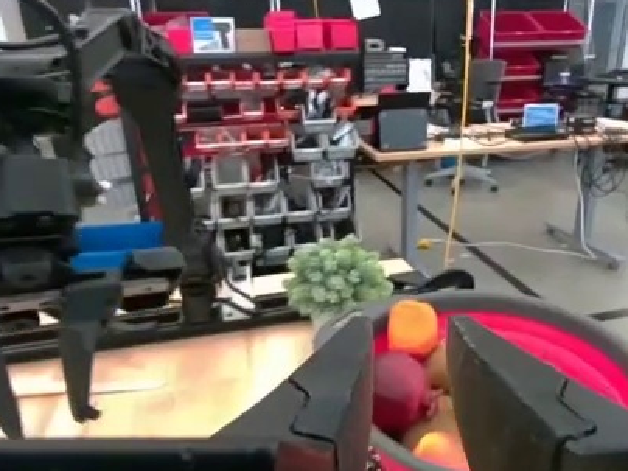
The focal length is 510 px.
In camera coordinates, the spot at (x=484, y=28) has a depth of 4.8 m.
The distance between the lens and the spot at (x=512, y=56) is 4.9 m.
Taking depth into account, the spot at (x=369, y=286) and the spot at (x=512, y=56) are 5.0 m apart.
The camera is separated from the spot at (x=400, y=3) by 4.8 m.
